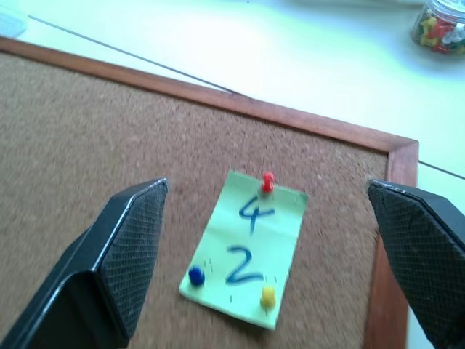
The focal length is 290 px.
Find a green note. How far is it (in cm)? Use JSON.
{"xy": [244, 252], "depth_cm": 15.6}
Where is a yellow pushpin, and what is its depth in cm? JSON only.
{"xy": [269, 298], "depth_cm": 13.8}
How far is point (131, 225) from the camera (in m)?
0.070
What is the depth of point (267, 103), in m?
0.217
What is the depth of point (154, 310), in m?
0.142
